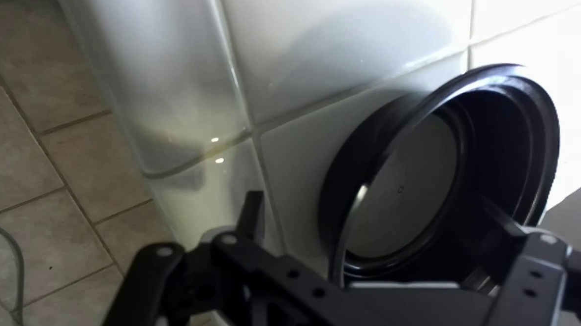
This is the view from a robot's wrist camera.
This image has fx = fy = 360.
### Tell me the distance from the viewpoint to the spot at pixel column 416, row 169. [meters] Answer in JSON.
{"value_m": 0.247}

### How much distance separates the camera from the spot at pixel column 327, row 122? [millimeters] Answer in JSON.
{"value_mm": 198}

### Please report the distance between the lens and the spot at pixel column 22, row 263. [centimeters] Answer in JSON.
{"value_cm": 101.8}

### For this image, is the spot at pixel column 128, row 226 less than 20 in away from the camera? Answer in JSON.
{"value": false}

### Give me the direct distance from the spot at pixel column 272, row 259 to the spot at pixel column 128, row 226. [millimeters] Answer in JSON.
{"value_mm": 1156}

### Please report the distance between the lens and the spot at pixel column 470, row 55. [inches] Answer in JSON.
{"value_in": 9.3}

